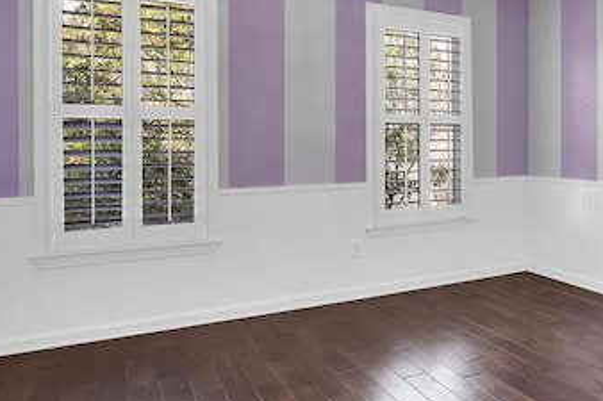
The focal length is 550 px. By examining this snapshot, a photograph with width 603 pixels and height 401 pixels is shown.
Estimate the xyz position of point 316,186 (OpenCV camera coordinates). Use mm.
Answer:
(134, -114, 4199)

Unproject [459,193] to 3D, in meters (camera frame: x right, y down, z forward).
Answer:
(1.39, -0.06, 4.70)

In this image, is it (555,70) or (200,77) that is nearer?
(200,77)

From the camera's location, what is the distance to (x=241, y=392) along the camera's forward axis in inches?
114

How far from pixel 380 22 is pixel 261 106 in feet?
3.90

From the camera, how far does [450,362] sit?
306cm

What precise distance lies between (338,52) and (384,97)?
512 millimetres

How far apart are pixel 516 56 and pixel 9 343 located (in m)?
4.35

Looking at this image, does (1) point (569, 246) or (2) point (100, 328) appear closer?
(2) point (100, 328)

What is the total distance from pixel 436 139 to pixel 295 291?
169cm

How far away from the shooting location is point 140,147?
12.1 ft

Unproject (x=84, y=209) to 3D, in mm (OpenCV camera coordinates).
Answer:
(-1259, 34, 3664)

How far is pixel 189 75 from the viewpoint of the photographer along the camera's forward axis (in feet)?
12.4

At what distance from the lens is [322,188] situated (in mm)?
4212

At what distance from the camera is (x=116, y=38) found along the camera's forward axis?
3626 millimetres

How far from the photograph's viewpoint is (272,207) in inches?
161

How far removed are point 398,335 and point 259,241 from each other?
120 cm

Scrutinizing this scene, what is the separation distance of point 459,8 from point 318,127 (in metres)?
1.71

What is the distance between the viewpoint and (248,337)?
3.66 meters

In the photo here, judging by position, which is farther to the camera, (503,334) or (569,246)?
(569,246)

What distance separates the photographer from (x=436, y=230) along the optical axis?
4.62 metres
